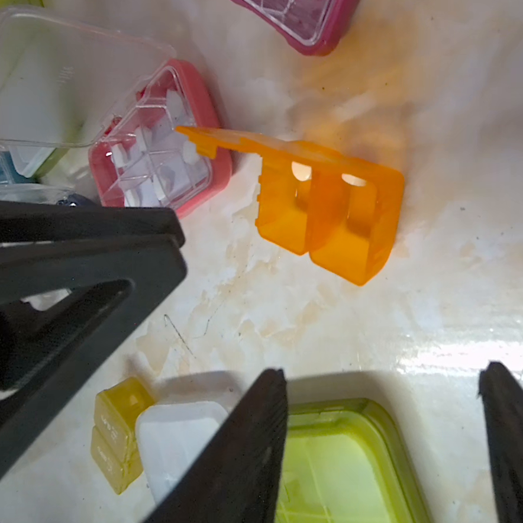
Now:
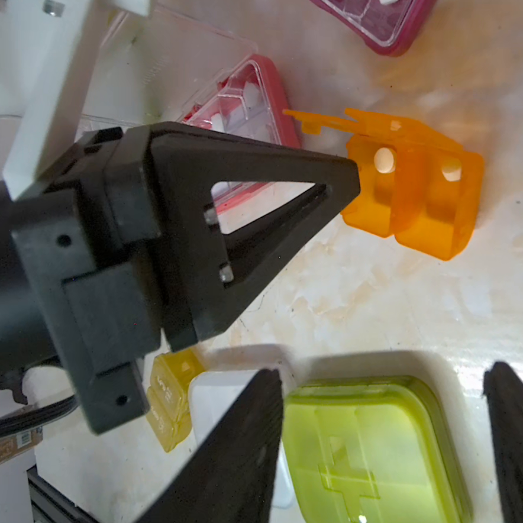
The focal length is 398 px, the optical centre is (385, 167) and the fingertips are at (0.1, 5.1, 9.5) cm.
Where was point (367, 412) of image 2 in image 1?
[319, 443]
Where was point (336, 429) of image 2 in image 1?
[289, 463]
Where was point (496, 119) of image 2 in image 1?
[434, 120]
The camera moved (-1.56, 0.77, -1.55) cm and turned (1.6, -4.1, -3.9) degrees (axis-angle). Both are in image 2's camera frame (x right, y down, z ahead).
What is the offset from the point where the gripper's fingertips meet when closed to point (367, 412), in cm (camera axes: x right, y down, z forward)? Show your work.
Same point in image 1: (319, 443)
Lens distortion: small
Without the rotation = (319, 443) rotated by (-1.6, 4.1, 3.9) degrees = (328, 452)
Parallax in y = 452 - 412 = 40 px
Pixels from centre = 452 - 167 = 285 px
Depth = (focal length * move down - pixels from centre * move ahead) / parallax = (398 * 0.77 - 285 * (-1.55)) / 40 = (306.46 - (-441.75)) / 40 = 748.21 / 40 = 18.7 cm
Right of the camera ≈ -0.8 cm
Down from the camera ≈ 10.7 cm
Offset = (right, down, depth) - fingertips = (-0.8, 10.7, 18.7) - (0.1, 5.1, 9.5) = (-0.9, 5.6, 9.2) cm
Between the fingers? no
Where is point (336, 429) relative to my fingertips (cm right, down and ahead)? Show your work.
Same point in image 1: (289, 463)
Lens distortion: small
Without the rotation = (289, 463) rotated by (-1.6, 4.1, 3.9) degrees = (297, 469)
Parallax in y = 469 - 429 = 40 px
Pixels from centre = 469 - 167 = 302 px
Depth = (focal length * move down - pixels from centre * move ahead) / parallax = (398 * 0.77 - 302 * (-1.55)) / 40 = (306.46 - (-468.1)) / 40 = 774.56 / 40 = 19.4 cm
Right of the camera ≈ -2.4 cm
Down from the camera ≈ 11.9 cm
Offset = (right, down, depth) - fingertips = (-2.4, 11.9, 19.4) - (0.1, 5.1, 9.5) = (-2.5, 6.8, 9.9) cm
Between the fingers? no
